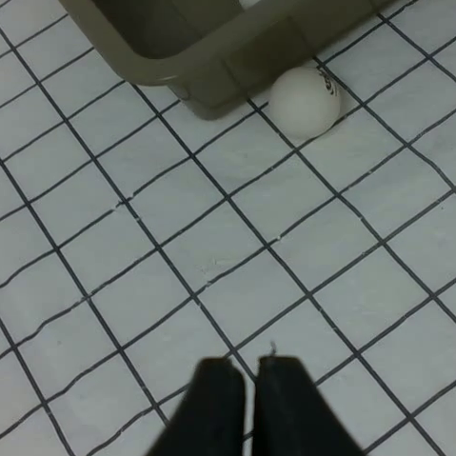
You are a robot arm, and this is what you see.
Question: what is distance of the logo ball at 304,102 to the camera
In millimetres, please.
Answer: 469mm

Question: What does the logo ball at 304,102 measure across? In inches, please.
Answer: 1.6in

